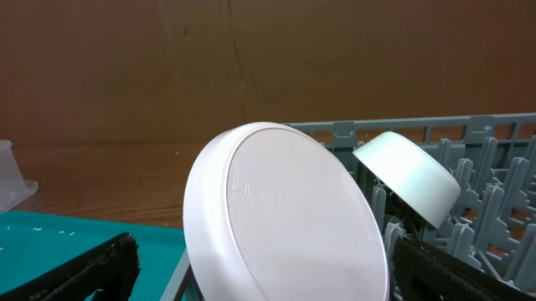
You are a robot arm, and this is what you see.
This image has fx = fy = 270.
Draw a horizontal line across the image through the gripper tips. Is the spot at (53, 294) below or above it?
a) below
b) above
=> a) below
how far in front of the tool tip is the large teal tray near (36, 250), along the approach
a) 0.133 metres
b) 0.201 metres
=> b) 0.201 metres
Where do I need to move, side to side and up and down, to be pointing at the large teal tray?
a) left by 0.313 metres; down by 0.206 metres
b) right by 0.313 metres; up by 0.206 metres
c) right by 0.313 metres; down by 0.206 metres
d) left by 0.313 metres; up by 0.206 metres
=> a) left by 0.313 metres; down by 0.206 metres
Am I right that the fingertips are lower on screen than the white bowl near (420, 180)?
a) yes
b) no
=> a) yes
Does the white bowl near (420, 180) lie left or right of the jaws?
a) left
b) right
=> b) right
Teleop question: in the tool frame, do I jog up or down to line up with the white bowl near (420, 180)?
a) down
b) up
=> a) down
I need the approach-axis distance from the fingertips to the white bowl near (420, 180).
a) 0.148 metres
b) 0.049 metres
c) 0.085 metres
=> a) 0.148 metres
